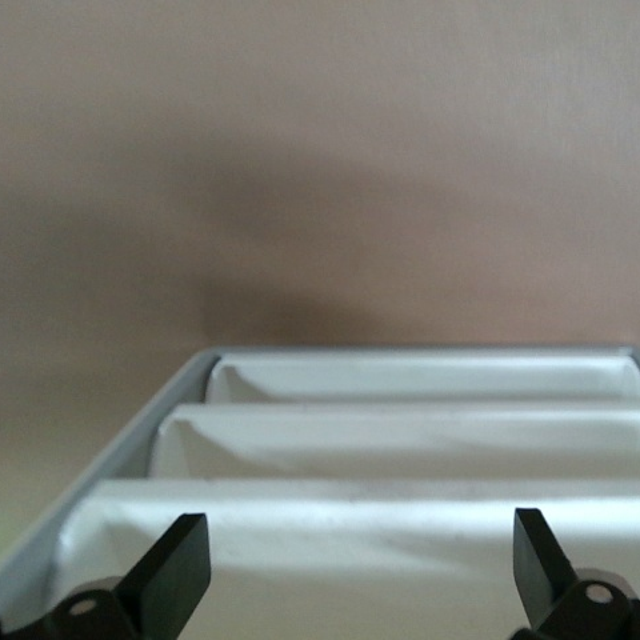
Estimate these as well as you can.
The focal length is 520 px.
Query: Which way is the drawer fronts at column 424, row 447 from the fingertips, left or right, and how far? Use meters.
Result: right 0.024 meters
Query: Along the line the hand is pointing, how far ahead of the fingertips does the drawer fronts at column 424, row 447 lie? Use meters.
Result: roughly 0.087 meters
